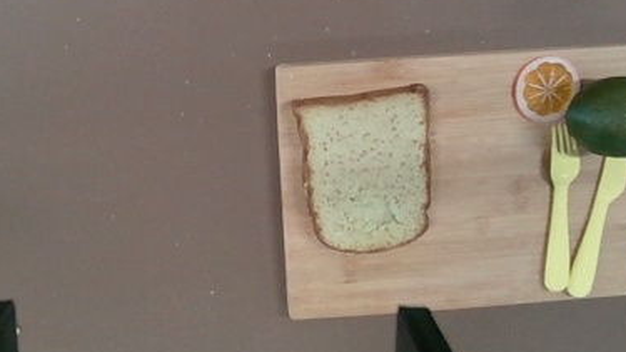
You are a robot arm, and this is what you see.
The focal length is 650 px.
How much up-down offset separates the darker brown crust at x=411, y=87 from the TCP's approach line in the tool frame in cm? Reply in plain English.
Around 1.3 centimetres up, I think.
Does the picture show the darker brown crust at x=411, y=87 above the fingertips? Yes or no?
Yes.
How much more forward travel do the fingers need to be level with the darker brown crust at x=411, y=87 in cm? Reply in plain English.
Approx. 39.5 centimetres.
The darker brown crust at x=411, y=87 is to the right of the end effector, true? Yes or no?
yes
